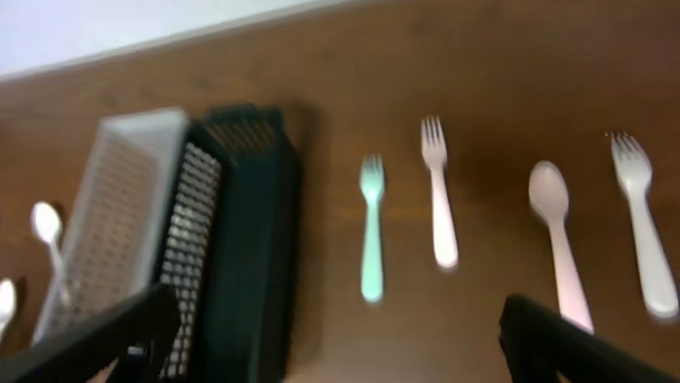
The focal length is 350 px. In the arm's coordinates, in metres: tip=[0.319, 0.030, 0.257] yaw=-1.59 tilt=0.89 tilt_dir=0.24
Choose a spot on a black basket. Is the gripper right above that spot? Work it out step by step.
Black basket: at (239, 234)
Going straight down, the gripper lands at: (421, 336)
Gap right in the image ≈ -0.201 m
Gap up in the image ≈ 0.111 m
Image right, in the arm's axes = (cos(yaw), sin(yaw)) = (cos(-1.59), sin(-1.59)) = (-0.019, -1.000)
Image up, in the arm's axes = (-sin(yaw), cos(yaw)) = (1.000, -0.019)
Move = gap right · image right + gap up · image up = -0.201 · (-0.019, -1.000) + 0.111 · (1.000, -0.019) = (0.115, 0.199) m
Goal = tip + move = (0.319, 0.030) + (0.115, 0.199) = (0.434, 0.229) m
Length of the move = √(0.115² + 0.199²) = 0.230 m
Lined up (within 0.02 m)? 0.230 ≥ 0.02, so no
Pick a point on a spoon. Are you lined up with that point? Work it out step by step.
Spoon: at (558, 238)
Going straight down, the gripper lands at: (421, 336)
Gap right in the image ≈ 0.131 m
Gap up in the image ≈ 0.083 m
Image right, in the arm's axes = (cos(yaw), sin(yaw)) = (cos(-1.59), sin(-1.59)) = (-0.019, -1.000)
Image up, in the arm's axes = (-sin(yaw), cos(yaw)) = (1.000, -0.019)
Move = gap right · image right + gap up · image up = 0.131 · (-0.019, -1.000) + 0.083 · (1.000, -0.019) = (0.081, -0.133) m
Goal = tip + move = (0.319, 0.030) + (0.081, -0.133) = (0.400, -0.103) m
Length of the move = √(0.081² + (-0.133)²) = 0.156 m
Lined up (within 0.02 m)? 0.156 ≥ 0.02, so no
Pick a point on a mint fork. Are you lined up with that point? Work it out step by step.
Mint fork: at (370, 230)
Going straight down, the gripper lands at: (421, 336)
Gap right in the image ≈ -0.044 m
Gap up in the image ≈ 0.106 m
Image right, in the arm's axes = (cos(yaw), sin(yaw)) = (cos(-1.59), sin(-1.59)) = (-0.019, -1.000)
Image up, in the arm's axes = (-sin(yaw), cos(yaw)) = (1.000, -0.019)
Move = gap right · image right + gap up · image up = -0.044 · (-0.019, -1.000) + 0.106 · (1.000, -0.019) = (0.107, 0.042) m
Goal = tip + move = (0.319, 0.030) + (0.107, 0.042) = (0.426, 0.072) m
Length of the move = √(0.107² + 0.042²) = 0.115 m
Lined up (within 0.02 m)? 0.115 ≥ 0.02, so no
